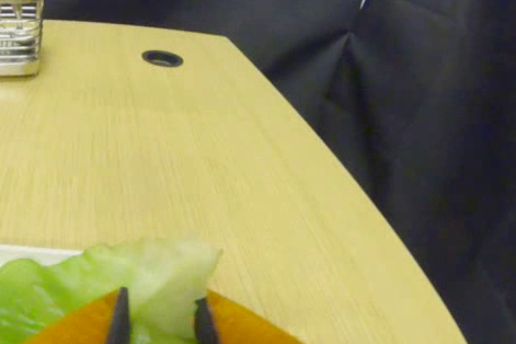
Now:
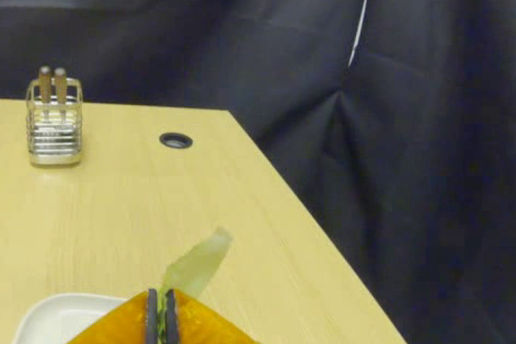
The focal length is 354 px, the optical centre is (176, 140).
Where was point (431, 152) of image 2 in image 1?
[452, 104]
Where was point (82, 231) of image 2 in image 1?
[20, 155]
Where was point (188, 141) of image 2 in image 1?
[178, 60]
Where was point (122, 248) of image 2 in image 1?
[72, 179]
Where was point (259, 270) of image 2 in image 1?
[270, 219]
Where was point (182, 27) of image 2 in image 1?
out of view
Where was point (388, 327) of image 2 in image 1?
[440, 306]
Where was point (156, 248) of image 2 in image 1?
[122, 181]
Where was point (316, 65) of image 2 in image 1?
[324, 2]
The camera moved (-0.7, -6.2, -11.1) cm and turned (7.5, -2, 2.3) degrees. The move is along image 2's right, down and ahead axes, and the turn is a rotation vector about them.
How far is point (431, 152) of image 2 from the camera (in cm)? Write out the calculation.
Same point in image 1: (452, 104)
Lens distortion: too large to triangulate
Depth by eye ≈ 61.4 cm
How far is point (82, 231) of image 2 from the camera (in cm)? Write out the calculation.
Same point in image 1: (20, 155)
Lens distortion: too large to triangulate
Depth by eye ≈ 36.3 cm
